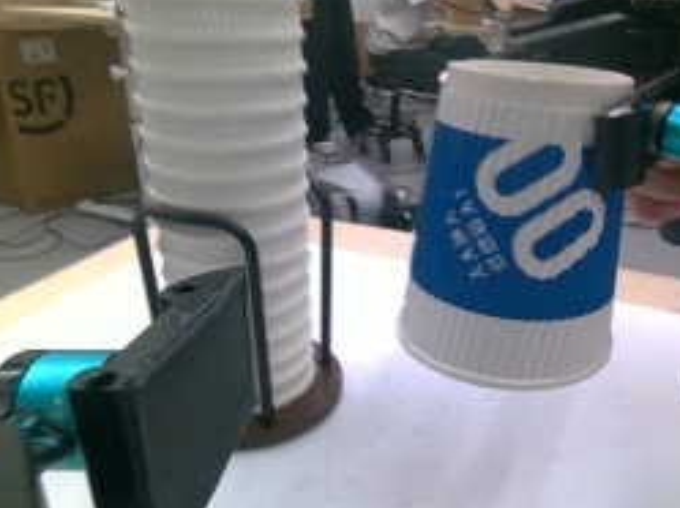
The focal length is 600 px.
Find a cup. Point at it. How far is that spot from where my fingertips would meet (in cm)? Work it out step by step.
Where the fingertips would meet: at (473, 333), depth: about 11.4 cm
Cup: at (506, 315), depth: about 18.4 cm
Ahead = object depth - fingertip depth = 18.4 - 11.4 = 7.0 cm
Right of the fingertips: about 1.6 cm
Down from the fingertips: about -0.1 cm
Straight-line distance = sqrt(ahead^2 + right^2 + down^2) = sqrt(7.0^2 + 1.6^2 + (-0.1)^2) = 7.2 cm
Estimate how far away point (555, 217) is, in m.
0.173
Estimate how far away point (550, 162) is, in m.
0.169
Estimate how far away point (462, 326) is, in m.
0.190
